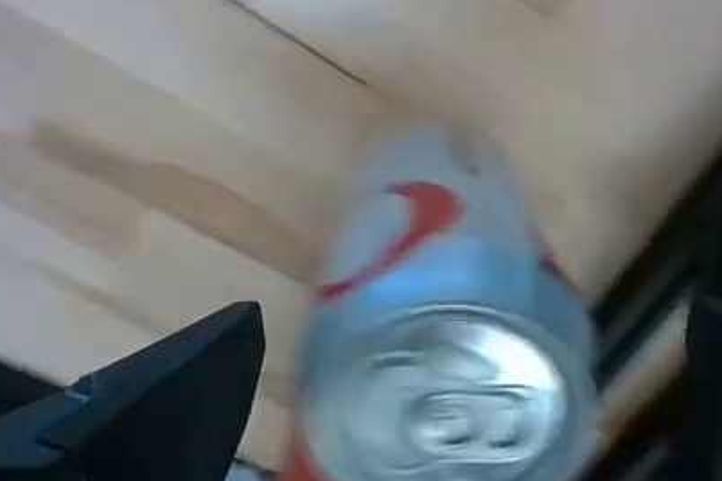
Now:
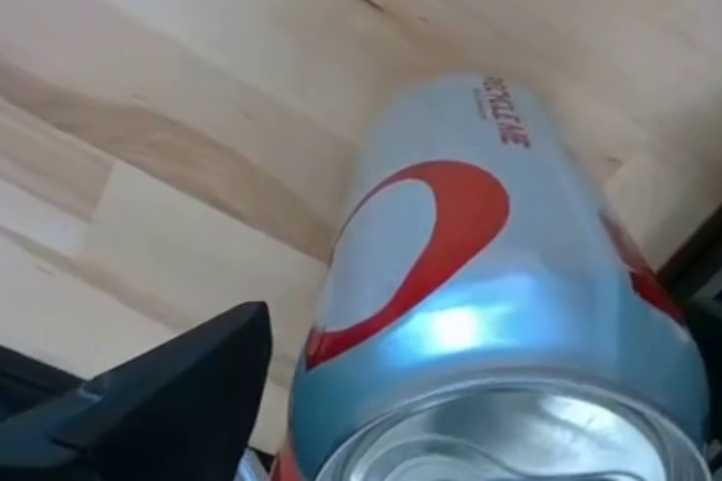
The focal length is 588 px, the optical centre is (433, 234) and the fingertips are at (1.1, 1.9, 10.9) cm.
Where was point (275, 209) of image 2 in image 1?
[276, 245]
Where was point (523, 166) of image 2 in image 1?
[476, 187]
